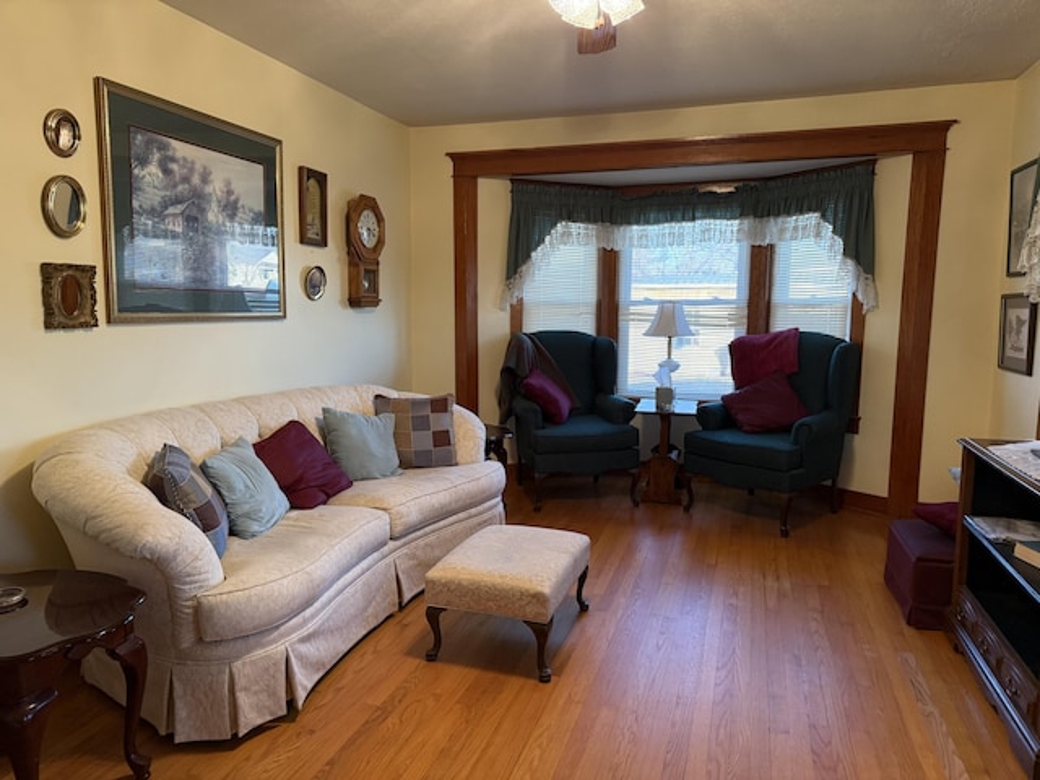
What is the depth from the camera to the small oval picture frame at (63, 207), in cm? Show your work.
Opposite edges: (63, 175), (63, 239)
True span across the line of sight: about 22.4 cm
Apparent span = 239 - 175 = 64 px
Focal length: about 680 px
Depth = focal length * true span / apparent span = 680 * 22.4 / 64 = 238.0 cm
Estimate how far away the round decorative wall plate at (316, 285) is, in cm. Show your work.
Opposite edges: (315, 265), (315, 301)
True span across the line of sight: about 19.7 cm
Apparent span = 301 - 265 = 36 px
Depth = focal length * true span / apparent span = 680 * 19.7 / 36 = 372.1 cm
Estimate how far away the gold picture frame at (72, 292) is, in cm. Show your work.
Opposite edges: (69, 263), (69, 329)
True span across the line of sight: about 23.2 cm
Apparent span = 329 - 263 = 66 px
Depth = focal length * true span / apparent span = 680 * 23.2 / 66 = 239.0 cm
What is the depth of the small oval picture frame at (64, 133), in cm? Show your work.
Opposite edges: (61, 108), (62, 158)
True span across the line of sight: about 17.0 cm
Apparent span = sqrt((62 - 61)^2 + (158 - 108)^2) = 50 px
Depth = focal length * true span / apparent span = 680 * 17.0 / 50 = 231.2 cm
